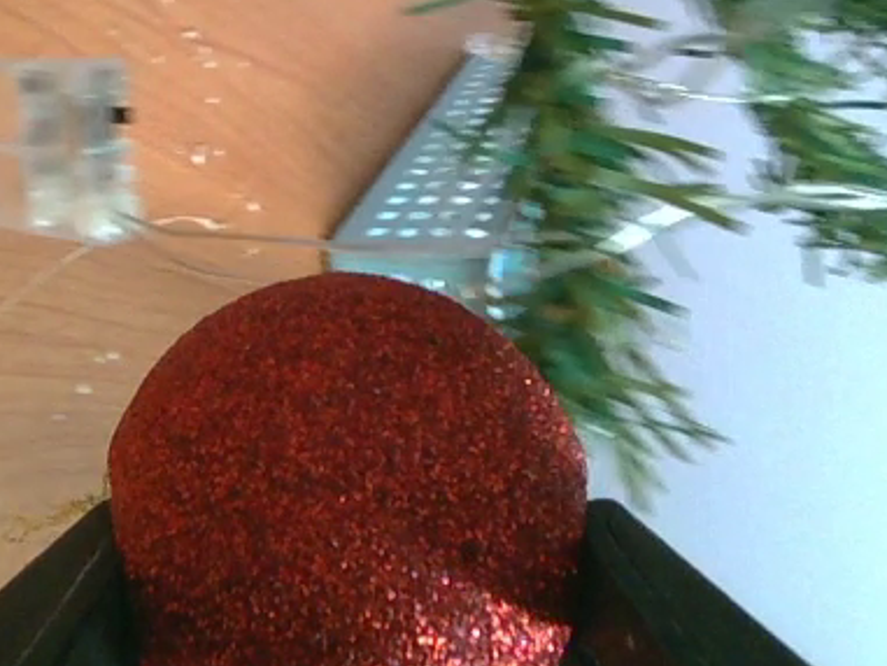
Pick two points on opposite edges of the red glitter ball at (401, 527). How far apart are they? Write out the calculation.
Physical size ≈ 4.2 cm
Endpoints: (115, 527), (580, 527)
Size in pixels = 580 - 115 = 465 px
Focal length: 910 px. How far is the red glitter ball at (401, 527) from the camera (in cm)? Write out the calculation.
Depth = focal length × physical size / size in pixels = 910 × 4.2 / 465 = 8.2 cm
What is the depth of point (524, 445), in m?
0.084
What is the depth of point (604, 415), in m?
0.137
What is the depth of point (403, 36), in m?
0.506
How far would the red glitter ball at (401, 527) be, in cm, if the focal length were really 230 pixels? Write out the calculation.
Depth = focal length × physical size / size in pixels = 230 × 4.2 / 465 = 2.1 cm
